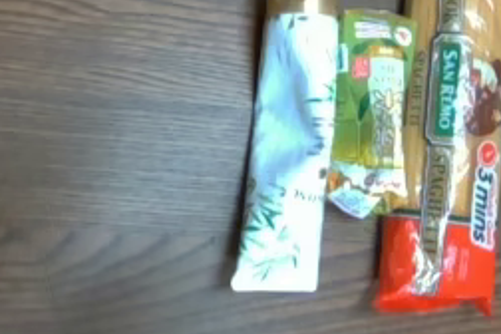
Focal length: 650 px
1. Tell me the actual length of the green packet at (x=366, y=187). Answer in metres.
0.140 m
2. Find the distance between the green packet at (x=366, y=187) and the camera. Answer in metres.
0.428 m
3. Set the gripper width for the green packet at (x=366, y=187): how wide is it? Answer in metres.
0.043 m
